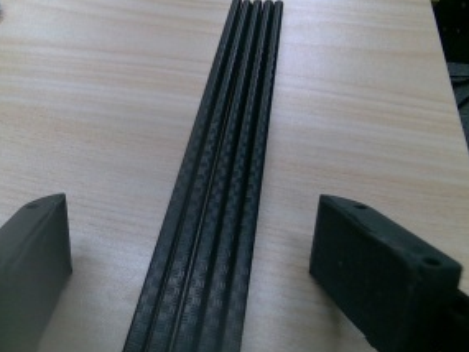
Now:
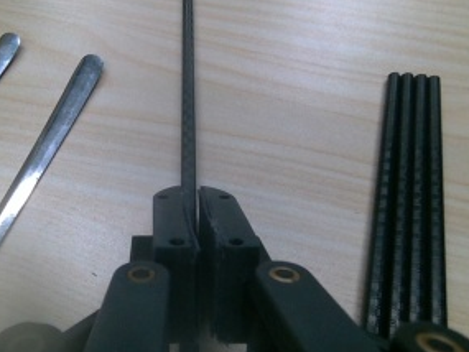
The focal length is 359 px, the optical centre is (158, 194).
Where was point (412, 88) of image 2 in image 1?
[259, 10]
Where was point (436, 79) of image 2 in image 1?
[280, 4]
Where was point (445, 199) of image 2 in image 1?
[280, 86]
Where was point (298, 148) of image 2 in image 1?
[162, 57]
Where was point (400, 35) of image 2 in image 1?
out of view
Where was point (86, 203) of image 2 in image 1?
out of view
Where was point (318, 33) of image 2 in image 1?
out of view
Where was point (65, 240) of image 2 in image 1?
out of view
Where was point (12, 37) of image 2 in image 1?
out of view
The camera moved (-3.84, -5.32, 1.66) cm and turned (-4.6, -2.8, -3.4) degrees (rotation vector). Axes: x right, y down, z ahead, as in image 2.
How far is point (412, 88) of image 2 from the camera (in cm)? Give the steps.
Match in image 1: (259, 10)
Lens distortion: small
Corrected for the turn = (259, 10) rotated by (4.6, 2.8, 3.4) degrees = (296, -24)
Shift in x = 296 - 412 = -116 px
Pixels from centre = 296 - 158 = 138 px
Depth = (focal length * move right - pixels from centre * move ahead) / shift = (359 * (-3.84) - 138 * 1.66) / (-116) = (-1378.56 - 229.08) / (-116) = -1607.64 / (-116) = 13.9 cm
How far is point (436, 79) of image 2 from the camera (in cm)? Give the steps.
Match in image 1: (280, 4)
Lens distortion: small
Corrected for the turn = (280, 4) rotated by (4.6, 2.8, 3.4) degrees = (319, -30)
Shift in x = 319 - 436 = -117 px
Pixels from centre = 319 - 158 = 161 px
Depth = (focal length * move right - pixels from centre * move ahead) / shift = (359 * (-3.84) - 161 * 1.66) / (-117) = (-1378.56 - 267.26) / (-117) = -1645.82 / (-117) = 14.1 cm
